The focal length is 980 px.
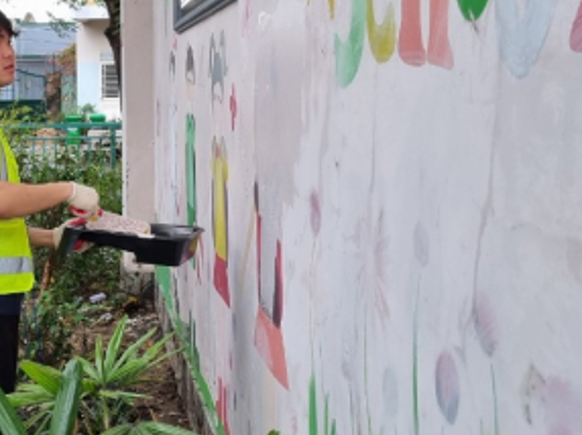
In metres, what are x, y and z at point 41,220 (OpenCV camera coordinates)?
(-1.59, 0.02, 6.16)

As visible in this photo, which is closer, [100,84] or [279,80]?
[279,80]

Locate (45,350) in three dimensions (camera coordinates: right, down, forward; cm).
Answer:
(-128, 70, 506)

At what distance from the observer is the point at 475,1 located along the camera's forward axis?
1.23m

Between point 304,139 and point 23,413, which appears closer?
point 304,139

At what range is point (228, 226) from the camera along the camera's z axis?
3.27 meters

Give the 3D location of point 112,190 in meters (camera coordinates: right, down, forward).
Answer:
(-1.34, -0.20, 7.31)

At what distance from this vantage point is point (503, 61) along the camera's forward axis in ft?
3.77

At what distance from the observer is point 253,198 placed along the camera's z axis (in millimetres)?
2841

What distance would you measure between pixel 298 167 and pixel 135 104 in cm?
451

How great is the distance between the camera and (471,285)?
1.27 meters

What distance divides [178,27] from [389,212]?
10.1 ft

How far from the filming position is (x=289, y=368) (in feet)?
7.81

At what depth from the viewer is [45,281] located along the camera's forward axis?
4.87 m

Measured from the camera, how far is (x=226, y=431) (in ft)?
11.0

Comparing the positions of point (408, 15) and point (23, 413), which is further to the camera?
point (23, 413)

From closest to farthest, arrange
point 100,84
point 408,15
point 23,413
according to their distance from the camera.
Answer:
point 408,15 → point 23,413 → point 100,84

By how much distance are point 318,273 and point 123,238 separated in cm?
102

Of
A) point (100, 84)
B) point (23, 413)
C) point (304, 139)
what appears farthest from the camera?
point (100, 84)

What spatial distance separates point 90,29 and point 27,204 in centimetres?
2915

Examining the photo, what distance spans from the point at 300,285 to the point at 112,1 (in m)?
14.6

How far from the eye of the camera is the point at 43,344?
5.05 metres

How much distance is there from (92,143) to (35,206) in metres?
6.23
